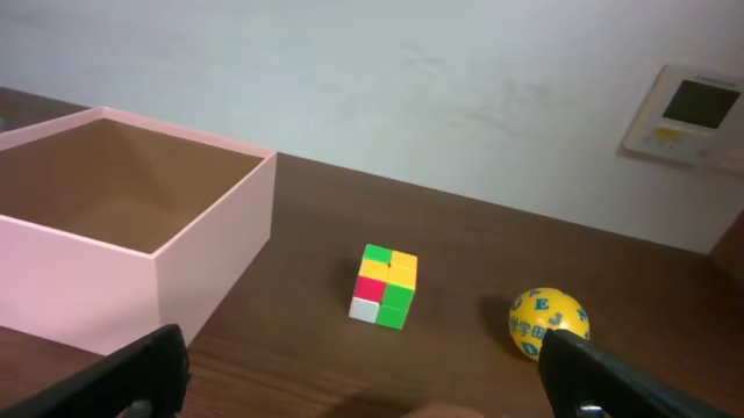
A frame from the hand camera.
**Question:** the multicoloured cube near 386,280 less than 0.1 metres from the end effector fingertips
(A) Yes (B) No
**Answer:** B

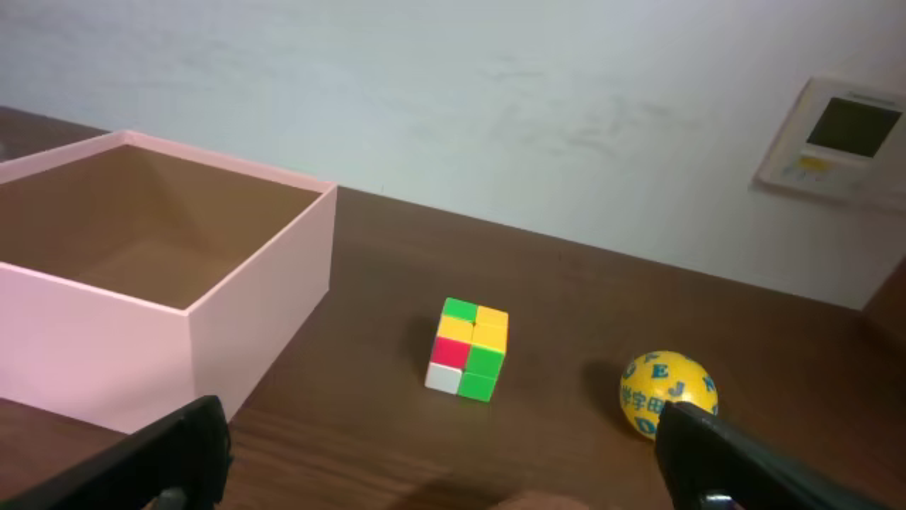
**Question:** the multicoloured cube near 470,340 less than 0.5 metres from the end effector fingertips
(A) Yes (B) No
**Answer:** A

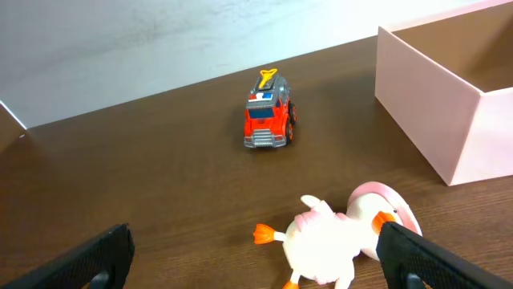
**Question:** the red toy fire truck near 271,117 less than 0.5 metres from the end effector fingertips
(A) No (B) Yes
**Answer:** B

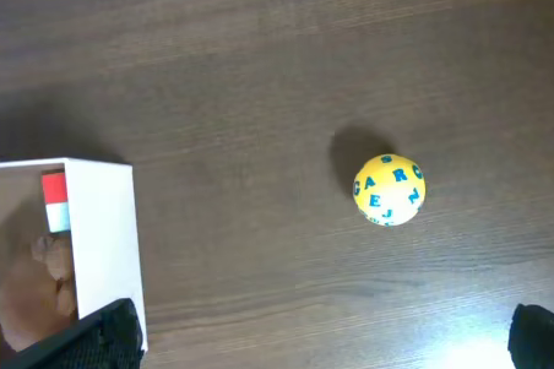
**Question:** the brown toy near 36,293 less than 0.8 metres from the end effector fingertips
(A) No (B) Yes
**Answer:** B

